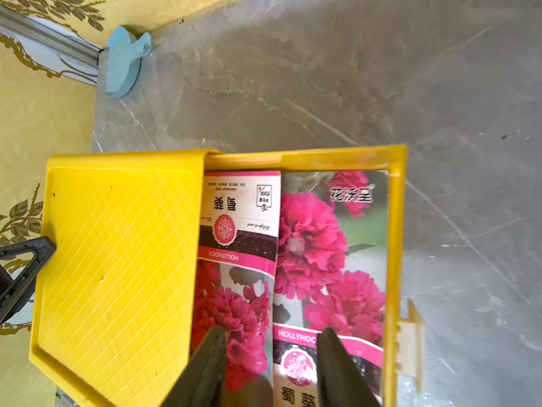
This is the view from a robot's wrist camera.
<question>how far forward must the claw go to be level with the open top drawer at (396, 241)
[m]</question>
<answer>0.067</answer>
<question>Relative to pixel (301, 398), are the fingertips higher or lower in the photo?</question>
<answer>higher</answer>
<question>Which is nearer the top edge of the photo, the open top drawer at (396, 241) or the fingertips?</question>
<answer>the open top drawer at (396, 241)</answer>
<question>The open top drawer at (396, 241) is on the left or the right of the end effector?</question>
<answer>right</answer>
